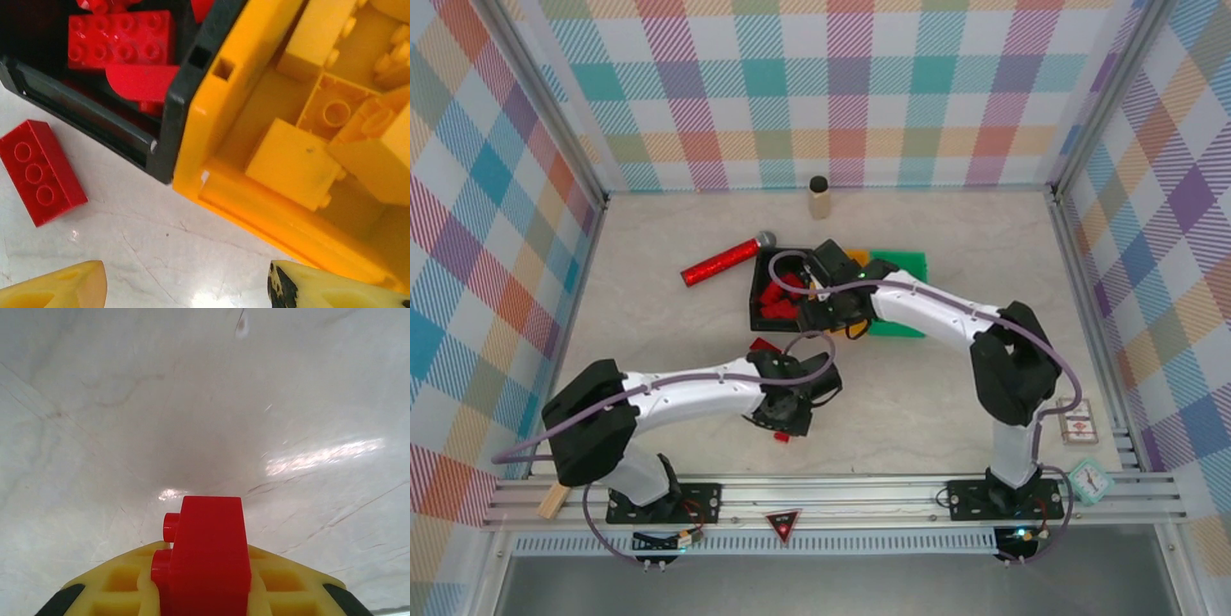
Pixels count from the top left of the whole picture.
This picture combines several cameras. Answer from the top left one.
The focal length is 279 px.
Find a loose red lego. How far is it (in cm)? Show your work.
Location: (40, 172)
Endpoints: (17, 126), (62, 213)
Size in pixels = sqrt((62 - 17)^2 + (213 - 126)^2) = 98 px
Actual size ≈ 6.4 cm
Depth = focal length * actual size / size in pixels = 279 * 6.4 / 98 = 18.2 cm
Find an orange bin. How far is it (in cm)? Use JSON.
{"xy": [231, 78], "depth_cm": 9.5}
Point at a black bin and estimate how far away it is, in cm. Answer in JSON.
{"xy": [171, 113], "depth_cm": 10.7}
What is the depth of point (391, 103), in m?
0.110
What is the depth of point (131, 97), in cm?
14.8
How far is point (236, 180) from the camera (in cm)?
13.4
